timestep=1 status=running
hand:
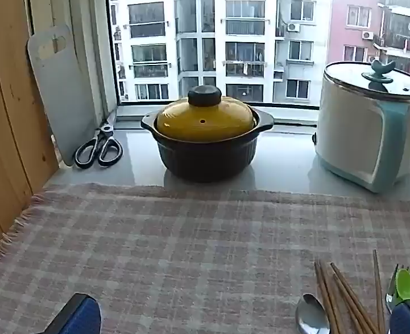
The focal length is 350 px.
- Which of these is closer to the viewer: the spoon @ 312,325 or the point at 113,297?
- The spoon @ 312,325 is closer.
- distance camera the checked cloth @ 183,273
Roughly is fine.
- Somewhere near 0.37 meters.
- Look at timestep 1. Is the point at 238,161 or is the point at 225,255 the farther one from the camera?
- The more distant is the point at 238,161.
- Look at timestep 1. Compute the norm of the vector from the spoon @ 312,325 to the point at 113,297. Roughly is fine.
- My estimate is 0.21 meters.
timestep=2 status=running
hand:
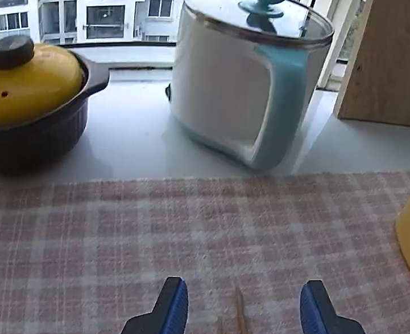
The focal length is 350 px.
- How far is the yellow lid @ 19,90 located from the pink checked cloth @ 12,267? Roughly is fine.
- Somewhere around 0.16 meters.
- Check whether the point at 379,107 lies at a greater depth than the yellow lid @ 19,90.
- Yes
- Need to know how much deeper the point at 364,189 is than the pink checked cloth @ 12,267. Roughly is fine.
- 0.13 meters more distance.
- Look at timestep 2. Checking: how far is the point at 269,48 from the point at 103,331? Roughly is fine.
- They're about 0.27 meters apart.
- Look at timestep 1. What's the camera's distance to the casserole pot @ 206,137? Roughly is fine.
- Maybe 0.48 meters.
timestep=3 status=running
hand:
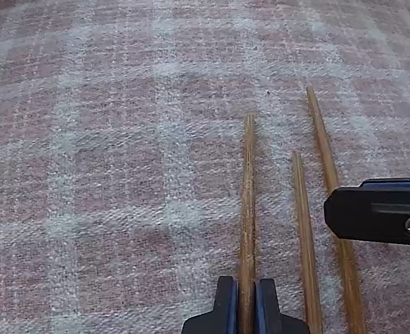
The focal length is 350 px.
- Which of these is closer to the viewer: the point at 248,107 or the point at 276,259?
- The closer one is the point at 276,259.
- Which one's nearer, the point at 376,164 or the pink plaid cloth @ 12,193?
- The pink plaid cloth @ 12,193, I think.
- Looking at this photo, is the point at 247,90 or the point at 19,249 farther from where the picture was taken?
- The point at 247,90, I'd say.
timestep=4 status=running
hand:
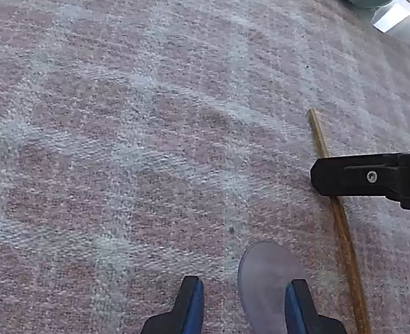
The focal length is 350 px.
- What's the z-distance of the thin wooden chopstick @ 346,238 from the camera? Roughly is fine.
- Roughly 0.17 meters from the viewpoint.
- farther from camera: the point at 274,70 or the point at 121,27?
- The point at 274,70 is the more distant one.
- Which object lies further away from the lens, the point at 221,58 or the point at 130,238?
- The point at 221,58 is further.
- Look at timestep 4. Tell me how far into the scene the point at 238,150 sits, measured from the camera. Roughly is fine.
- It's about 0.16 meters away.
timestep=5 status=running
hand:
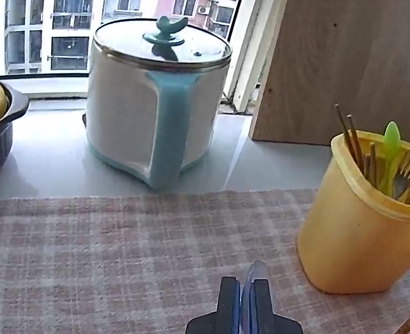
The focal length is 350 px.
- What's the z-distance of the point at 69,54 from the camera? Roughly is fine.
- The camera is 0.54 meters from the point at 69,54.
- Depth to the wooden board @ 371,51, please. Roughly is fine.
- Somewhere near 0.52 meters.
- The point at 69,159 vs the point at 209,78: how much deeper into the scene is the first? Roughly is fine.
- About 0.06 meters further away.
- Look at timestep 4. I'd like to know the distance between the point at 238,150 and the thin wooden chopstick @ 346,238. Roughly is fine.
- ~0.07 meters
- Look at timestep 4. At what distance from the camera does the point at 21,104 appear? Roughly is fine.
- Looks like 0.13 meters.
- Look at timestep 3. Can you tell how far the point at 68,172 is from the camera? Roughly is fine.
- Its depth is about 0.14 meters.
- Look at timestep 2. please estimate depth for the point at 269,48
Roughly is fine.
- Around 0.30 meters.
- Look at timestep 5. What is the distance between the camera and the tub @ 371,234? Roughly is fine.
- That's 0.27 meters.
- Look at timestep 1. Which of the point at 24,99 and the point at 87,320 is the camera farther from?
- The point at 24,99, it's more distant.
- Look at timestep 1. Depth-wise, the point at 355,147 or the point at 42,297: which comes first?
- Pretty sure it's the point at 42,297.
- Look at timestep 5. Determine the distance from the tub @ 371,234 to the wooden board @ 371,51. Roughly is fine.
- That's roughly 0.38 meters.
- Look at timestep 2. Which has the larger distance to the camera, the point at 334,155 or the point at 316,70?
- The point at 334,155 is the more distant one.
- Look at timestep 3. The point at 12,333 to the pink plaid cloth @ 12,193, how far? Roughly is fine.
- My estimate is 0.06 meters.
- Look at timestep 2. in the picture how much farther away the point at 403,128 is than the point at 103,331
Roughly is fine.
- 0.29 meters farther.
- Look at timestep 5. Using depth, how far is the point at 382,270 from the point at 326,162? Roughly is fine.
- 0.27 meters
